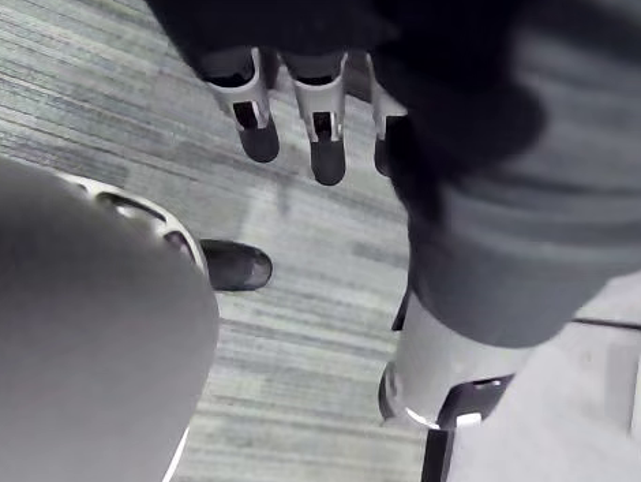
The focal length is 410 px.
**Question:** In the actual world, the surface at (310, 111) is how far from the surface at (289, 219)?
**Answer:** approx 44cm

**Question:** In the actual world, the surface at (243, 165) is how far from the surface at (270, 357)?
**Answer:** approx 28cm

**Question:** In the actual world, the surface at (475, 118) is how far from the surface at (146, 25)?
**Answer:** approx 65cm

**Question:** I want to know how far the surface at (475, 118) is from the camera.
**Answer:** I'd say 5cm.

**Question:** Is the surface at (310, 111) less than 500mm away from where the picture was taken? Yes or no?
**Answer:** yes

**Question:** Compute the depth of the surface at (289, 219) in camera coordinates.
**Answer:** Estimated at 63cm.

